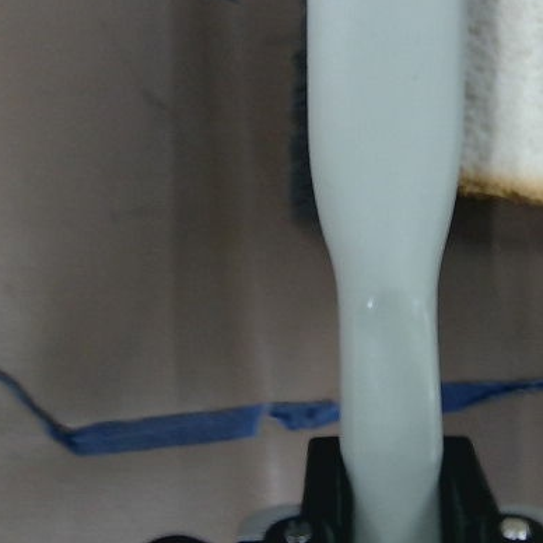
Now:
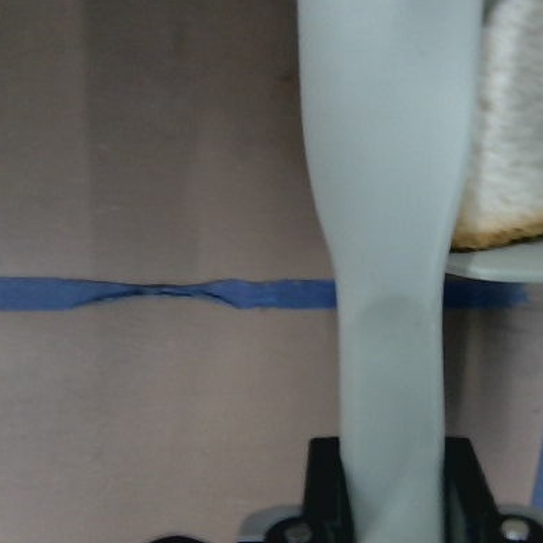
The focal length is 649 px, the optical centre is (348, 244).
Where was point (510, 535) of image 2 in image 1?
on the gripper
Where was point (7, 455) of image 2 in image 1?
hidden
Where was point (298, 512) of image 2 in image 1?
on the gripper
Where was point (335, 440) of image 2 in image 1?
on the gripper
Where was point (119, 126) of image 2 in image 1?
hidden
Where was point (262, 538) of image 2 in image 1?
on the gripper
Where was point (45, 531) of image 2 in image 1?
out of view
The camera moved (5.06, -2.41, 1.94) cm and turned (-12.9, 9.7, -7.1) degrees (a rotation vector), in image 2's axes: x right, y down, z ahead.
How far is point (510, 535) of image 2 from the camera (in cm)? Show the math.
In image 1: it moves with the camera, so can't triangulate
Estimated depth ~ 11.3 cm
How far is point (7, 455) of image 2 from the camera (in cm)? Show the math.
In image 1: hidden, so can't triangulate
Estimated depth ~ 19.5 cm
